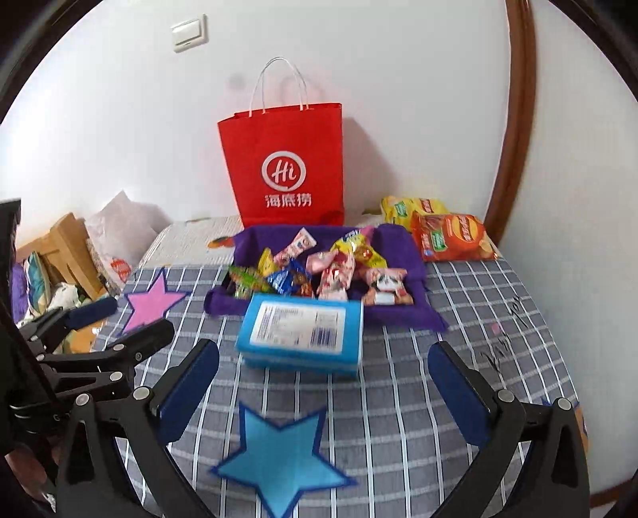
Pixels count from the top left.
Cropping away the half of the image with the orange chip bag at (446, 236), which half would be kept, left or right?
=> left
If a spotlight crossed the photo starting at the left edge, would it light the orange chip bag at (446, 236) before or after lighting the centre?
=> after
